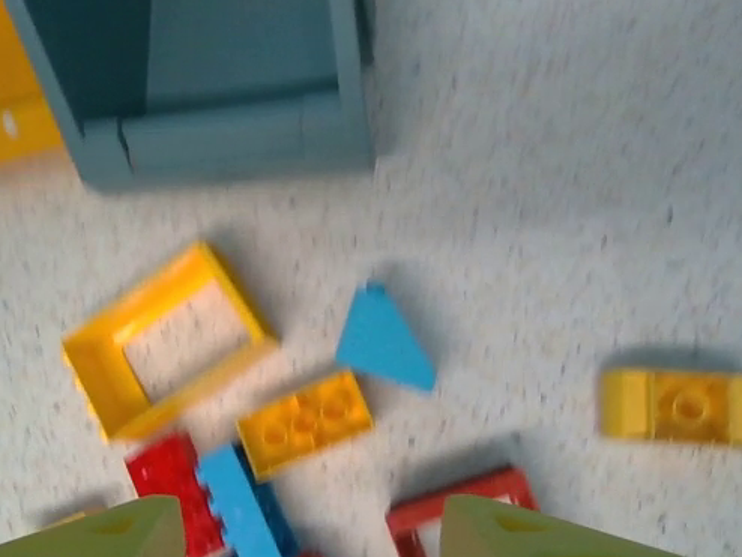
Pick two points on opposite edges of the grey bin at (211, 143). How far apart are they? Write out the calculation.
Actual size ≈ 15.1 cm
Opposite edges: (33, 66), (361, 59)
Size in the image = √((361 − 33)² + (66 − 59)²) = 328 px
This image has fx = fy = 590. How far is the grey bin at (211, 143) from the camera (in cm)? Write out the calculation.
Depth = focal length × actual size / size in the image = 590 × 15.1 / 328 = 27.2 cm
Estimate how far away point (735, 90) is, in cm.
28.9
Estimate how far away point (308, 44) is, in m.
0.341
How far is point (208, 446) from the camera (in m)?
0.318
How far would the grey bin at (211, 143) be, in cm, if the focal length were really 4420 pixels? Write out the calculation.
Depth = focal length × actual size / size in the image = 4420 × 15.1 / 328 = 203.5 cm
